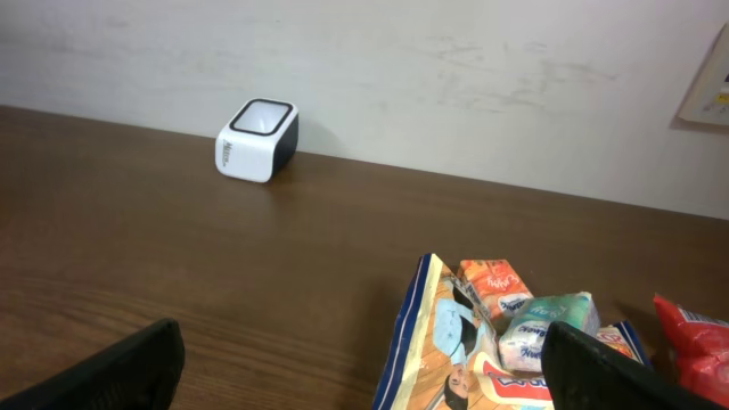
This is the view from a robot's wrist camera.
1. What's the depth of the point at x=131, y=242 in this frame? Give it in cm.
Roughly 39.1 cm
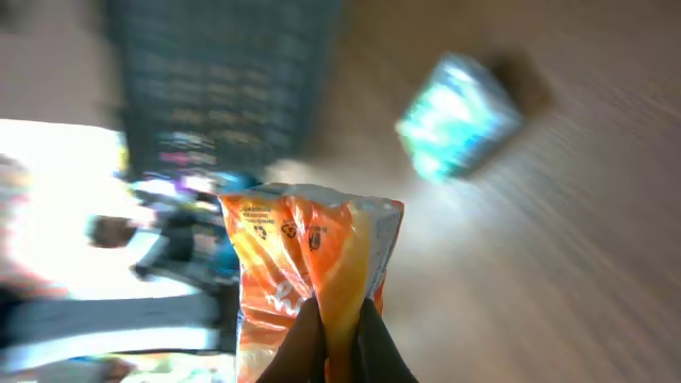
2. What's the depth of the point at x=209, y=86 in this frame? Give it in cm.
Roughly 46.6 cm
